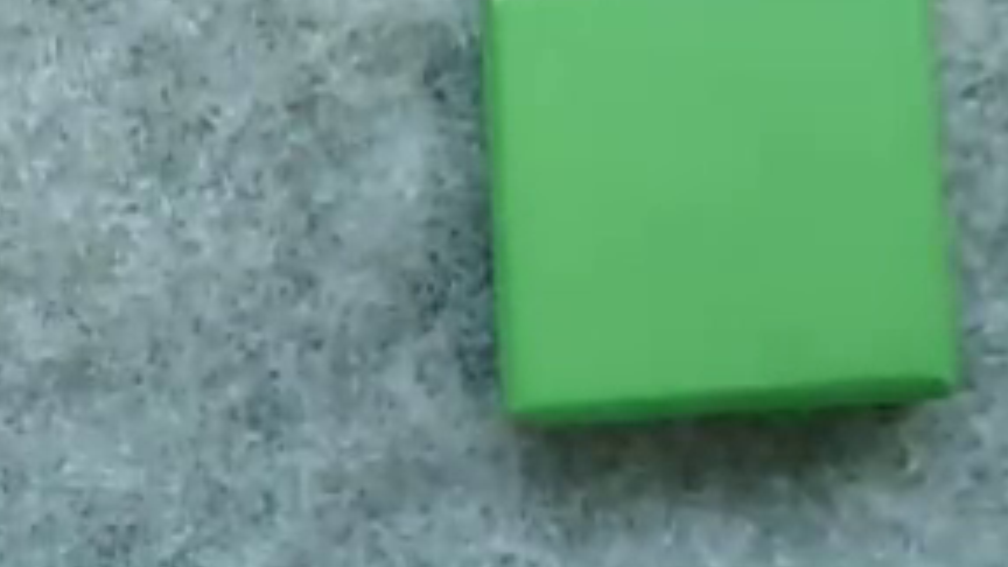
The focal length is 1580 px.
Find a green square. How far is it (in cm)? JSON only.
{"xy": [722, 190], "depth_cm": 12.2}
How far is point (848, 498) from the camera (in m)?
0.13
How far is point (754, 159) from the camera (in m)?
0.12
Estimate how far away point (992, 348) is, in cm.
12.8
